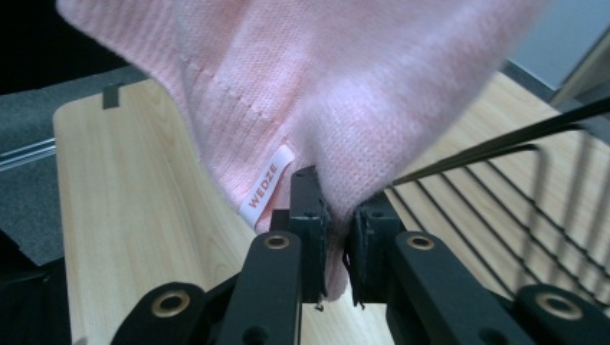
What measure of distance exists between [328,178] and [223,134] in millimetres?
70

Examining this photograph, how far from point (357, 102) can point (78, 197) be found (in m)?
0.355

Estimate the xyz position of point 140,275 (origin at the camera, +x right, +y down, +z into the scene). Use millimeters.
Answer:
(-150, 93, 284)

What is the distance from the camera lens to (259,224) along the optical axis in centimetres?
14.3

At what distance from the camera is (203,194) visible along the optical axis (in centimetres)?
33.5

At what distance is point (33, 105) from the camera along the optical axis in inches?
51.05

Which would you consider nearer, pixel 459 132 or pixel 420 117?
pixel 420 117

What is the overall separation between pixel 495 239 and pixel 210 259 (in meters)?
0.280

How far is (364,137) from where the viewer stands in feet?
0.286

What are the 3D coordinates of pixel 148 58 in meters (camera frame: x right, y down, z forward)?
(-0.068, -0.051, 0.137)

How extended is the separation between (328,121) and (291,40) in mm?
57

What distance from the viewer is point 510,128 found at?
40.0 cm

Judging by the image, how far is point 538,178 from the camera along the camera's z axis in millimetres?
353

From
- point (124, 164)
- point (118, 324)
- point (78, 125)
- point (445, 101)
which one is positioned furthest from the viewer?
point (78, 125)

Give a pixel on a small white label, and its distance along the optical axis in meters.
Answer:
(268, 184), 0.137 meters

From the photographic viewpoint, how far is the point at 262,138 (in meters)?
0.139

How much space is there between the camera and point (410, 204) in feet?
1.087

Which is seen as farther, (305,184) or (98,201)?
(98,201)
